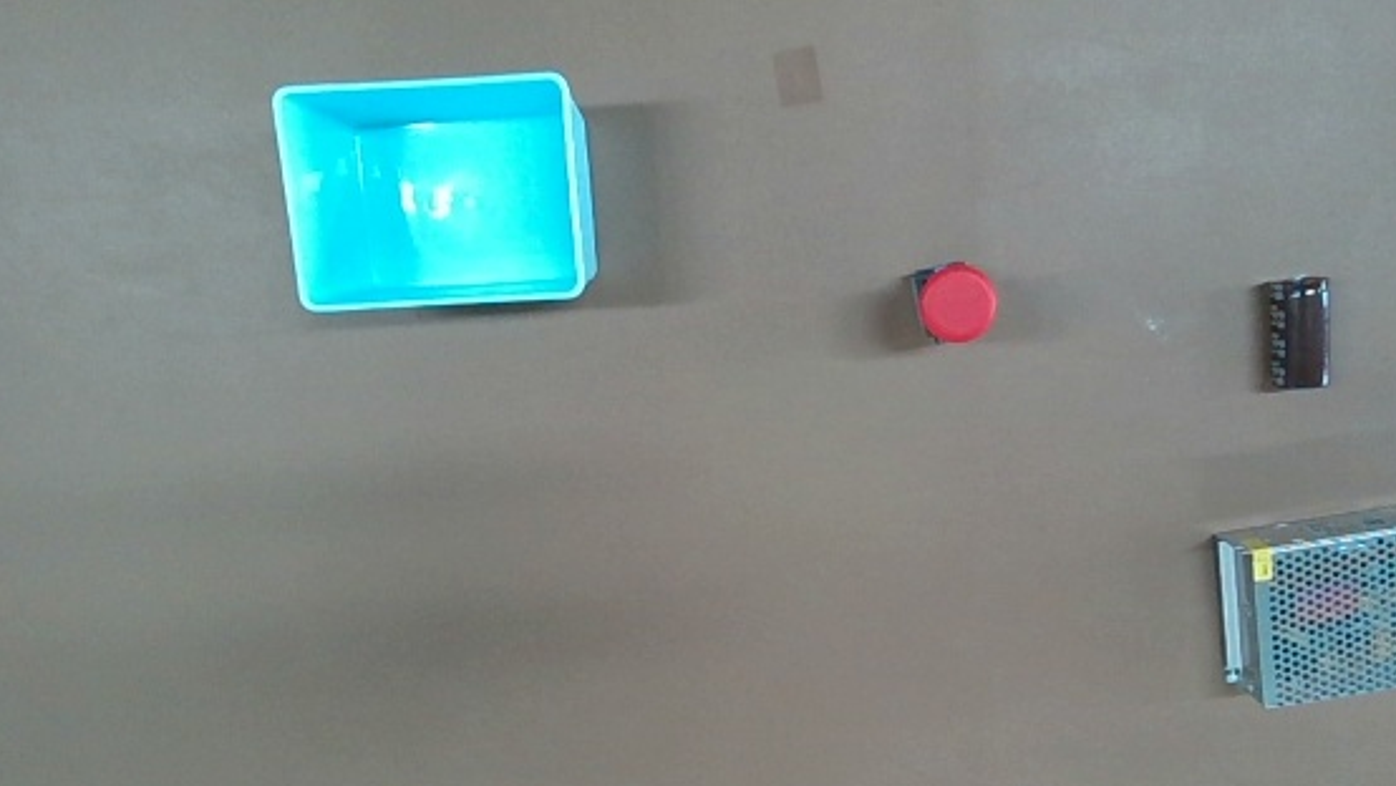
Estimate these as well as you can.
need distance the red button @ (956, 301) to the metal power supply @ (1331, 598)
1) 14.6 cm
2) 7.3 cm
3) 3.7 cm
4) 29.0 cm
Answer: 4
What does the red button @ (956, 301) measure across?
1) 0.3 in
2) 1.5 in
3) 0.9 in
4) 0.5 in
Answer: 2
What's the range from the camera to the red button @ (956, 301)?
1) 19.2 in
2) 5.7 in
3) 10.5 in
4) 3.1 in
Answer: 1
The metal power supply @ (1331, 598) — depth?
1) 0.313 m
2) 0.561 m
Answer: 2
